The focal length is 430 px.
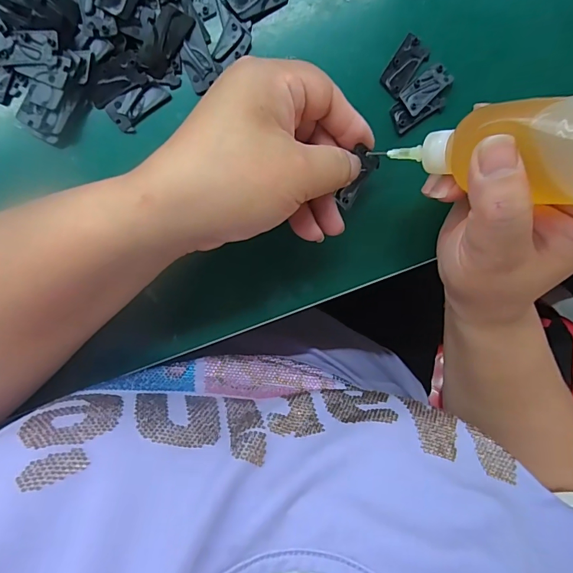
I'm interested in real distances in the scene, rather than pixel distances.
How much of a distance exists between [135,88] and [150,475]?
20.3cm

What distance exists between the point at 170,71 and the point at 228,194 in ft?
0.368

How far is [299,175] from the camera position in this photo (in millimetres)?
191

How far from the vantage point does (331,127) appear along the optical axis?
227 mm

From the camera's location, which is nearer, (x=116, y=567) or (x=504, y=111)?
(x=116, y=567)

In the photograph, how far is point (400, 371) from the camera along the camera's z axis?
403 millimetres

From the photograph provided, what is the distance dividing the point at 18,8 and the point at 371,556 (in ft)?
1.031

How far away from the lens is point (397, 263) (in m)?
0.278

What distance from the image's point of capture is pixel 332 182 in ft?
0.691

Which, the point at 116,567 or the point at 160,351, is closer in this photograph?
the point at 116,567

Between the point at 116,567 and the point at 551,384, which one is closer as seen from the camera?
the point at 116,567

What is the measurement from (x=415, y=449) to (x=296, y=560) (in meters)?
0.076

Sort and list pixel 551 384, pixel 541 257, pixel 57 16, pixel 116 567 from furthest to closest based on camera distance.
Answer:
1. pixel 551 384
2. pixel 57 16
3. pixel 541 257
4. pixel 116 567

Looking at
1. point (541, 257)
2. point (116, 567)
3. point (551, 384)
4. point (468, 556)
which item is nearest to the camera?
point (116, 567)

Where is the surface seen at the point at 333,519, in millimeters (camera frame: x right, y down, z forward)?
(20, 97, 177)

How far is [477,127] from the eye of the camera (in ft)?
0.598

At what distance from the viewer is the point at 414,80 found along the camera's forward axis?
25.7 centimetres

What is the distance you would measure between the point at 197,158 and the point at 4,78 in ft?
0.467

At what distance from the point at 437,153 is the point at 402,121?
7.0cm

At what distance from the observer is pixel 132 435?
188 mm

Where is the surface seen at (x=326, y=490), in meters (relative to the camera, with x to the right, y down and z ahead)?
(0.017, 0.088, 0.183)

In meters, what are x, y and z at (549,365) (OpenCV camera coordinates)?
(0.164, 0.049, 0.265)

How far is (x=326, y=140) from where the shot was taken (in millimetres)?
236
